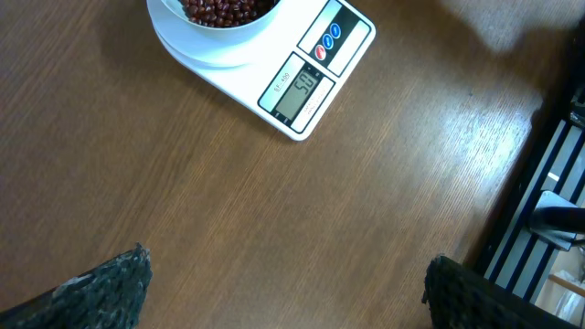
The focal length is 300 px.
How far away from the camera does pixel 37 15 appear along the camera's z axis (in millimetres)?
319

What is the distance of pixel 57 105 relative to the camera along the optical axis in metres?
0.312

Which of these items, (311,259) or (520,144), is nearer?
(311,259)

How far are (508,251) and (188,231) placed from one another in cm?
33.5

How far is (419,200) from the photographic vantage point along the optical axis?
32.4cm

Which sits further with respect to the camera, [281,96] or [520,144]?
[520,144]

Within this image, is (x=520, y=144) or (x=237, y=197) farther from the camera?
(x=520, y=144)

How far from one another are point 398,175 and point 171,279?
26.5 centimetres

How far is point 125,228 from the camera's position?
0.306 metres

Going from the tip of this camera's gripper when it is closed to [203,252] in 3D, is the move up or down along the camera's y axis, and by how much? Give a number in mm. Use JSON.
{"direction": "down", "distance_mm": 58}

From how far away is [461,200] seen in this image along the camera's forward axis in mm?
327

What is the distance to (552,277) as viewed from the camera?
0.312m

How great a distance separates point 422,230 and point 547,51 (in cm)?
25.9

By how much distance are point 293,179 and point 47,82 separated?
0.283m

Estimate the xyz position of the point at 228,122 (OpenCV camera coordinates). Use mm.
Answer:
(-69, -45, 319)

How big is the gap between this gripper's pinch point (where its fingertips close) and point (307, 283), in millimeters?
235

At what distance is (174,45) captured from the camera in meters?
0.285

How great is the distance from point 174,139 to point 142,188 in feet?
0.201

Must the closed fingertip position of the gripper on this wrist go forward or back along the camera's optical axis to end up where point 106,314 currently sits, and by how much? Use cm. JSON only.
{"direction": "back", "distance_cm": 2.1}

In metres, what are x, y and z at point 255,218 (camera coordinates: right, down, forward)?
(-0.040, 0.057, 0.313)

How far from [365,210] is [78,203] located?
0.302 m

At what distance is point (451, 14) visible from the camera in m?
0.342

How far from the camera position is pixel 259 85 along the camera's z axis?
11.85 inches

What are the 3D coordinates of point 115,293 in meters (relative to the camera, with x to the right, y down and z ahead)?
(-0.047, 0.034, 0.077)

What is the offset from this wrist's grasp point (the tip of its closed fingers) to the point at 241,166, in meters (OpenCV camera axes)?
(-0.054, -0.031, 0.221)
